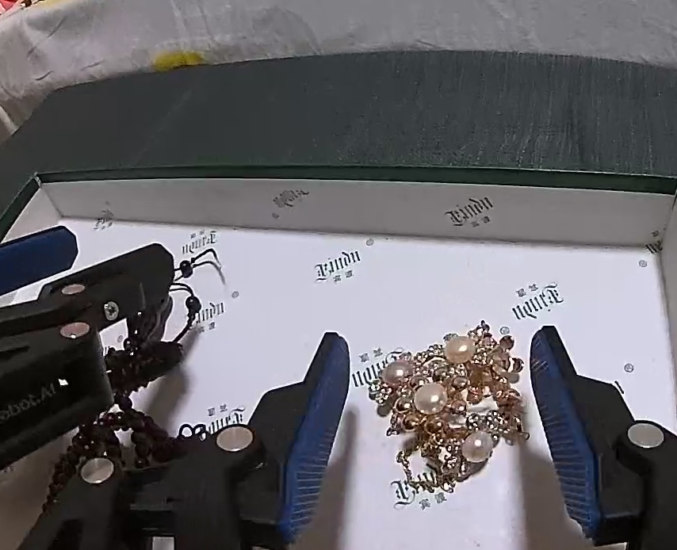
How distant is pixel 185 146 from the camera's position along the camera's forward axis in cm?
31.8

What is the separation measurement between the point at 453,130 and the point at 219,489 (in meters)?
0.230

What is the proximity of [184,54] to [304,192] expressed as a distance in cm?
32.5

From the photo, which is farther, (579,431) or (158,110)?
(158,110)

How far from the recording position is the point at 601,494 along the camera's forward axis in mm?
60

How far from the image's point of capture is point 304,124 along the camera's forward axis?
0.960 feet

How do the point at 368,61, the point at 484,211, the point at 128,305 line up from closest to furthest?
the point at 128,305
the point at 484,211
the point at 368,61

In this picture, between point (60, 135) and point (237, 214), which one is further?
point (60, 135)

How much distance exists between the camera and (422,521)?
0.128m

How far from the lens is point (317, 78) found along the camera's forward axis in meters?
0.327

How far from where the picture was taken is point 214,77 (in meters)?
0.378

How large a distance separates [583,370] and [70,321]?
0.491ft

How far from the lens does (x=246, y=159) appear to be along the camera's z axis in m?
0.285

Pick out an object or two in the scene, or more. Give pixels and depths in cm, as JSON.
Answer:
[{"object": "tray", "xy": [355, 200], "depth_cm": 18.6}, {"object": "gold pearl brooch", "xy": [458, 406], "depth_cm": 14.2}]

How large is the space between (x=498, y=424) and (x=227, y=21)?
1.304 ft

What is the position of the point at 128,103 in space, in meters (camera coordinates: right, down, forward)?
(-0.200, -0.148, 0.399)

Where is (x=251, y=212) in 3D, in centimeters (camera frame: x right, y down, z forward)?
(-3.8, -2.6, 21.0)

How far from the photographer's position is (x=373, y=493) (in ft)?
0.450
